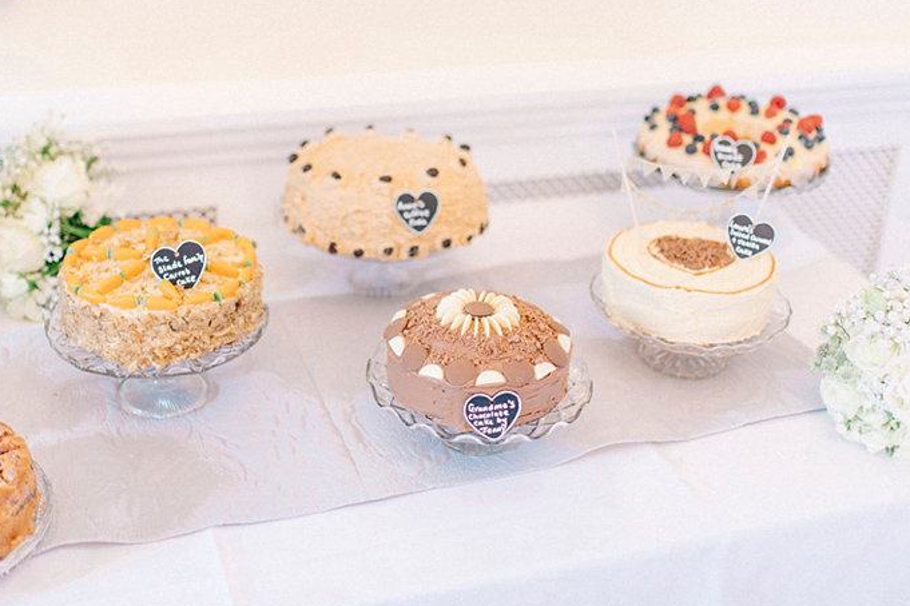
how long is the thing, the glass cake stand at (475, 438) Best guess, 0.25 metres.
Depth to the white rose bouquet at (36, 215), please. Somewhere near 2.16 metres.
